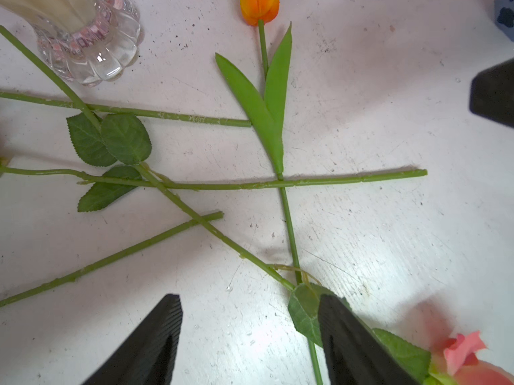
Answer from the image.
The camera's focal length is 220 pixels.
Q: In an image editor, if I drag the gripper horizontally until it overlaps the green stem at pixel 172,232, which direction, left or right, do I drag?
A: Left
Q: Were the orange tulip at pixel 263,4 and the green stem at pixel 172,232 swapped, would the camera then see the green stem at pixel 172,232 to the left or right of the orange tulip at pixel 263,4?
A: Right
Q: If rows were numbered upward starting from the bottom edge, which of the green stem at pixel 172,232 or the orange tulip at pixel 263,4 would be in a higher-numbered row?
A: The orange tulip
